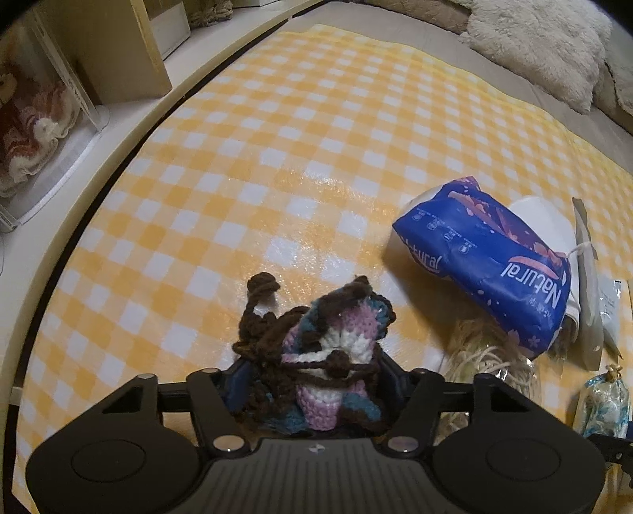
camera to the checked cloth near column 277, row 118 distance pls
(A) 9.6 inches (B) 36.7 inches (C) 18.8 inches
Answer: (A)
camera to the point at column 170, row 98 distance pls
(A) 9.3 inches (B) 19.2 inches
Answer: (A)
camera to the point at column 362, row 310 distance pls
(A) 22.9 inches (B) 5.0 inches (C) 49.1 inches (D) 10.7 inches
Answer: (B)
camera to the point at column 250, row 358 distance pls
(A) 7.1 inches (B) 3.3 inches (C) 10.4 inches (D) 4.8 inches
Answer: (D)
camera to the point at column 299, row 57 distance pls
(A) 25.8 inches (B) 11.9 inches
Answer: (B)
